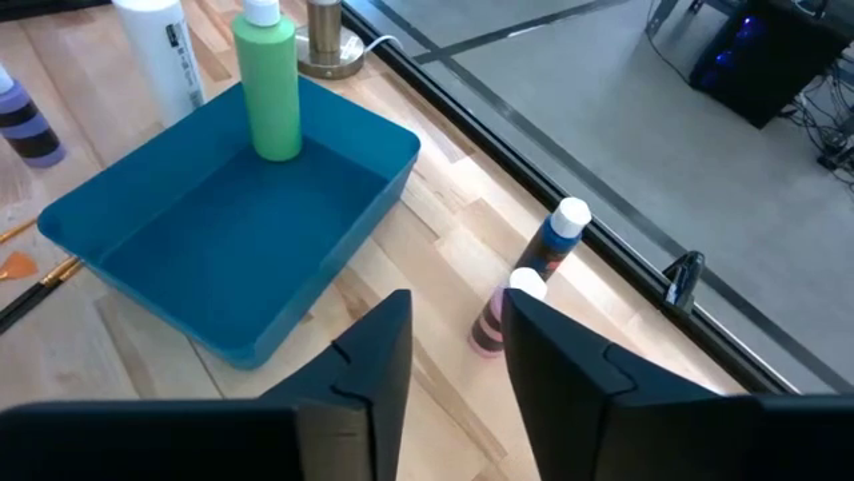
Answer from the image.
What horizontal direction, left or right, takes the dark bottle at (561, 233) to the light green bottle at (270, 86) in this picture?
Left.
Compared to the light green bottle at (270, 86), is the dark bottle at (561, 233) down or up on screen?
Down.
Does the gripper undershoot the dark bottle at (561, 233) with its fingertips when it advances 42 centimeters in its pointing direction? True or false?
False.
